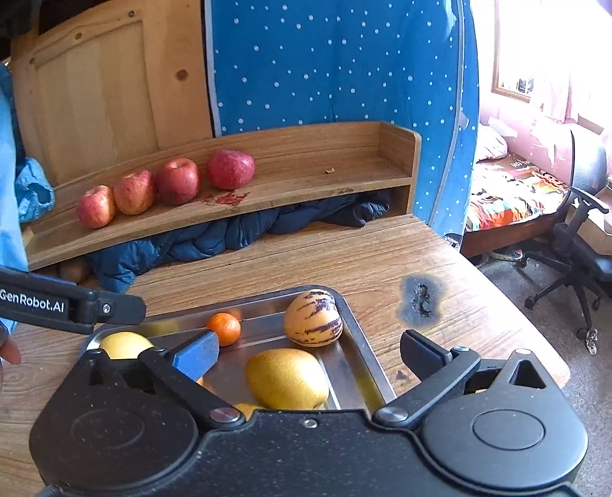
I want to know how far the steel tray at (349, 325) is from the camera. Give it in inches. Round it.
~10 in.

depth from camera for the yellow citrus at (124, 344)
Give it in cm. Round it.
~20 cm.

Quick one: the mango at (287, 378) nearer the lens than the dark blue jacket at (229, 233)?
Yes.

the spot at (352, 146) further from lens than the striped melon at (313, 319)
Yes.

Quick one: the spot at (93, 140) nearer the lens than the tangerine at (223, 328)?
No.

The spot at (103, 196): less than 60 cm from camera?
Yes.

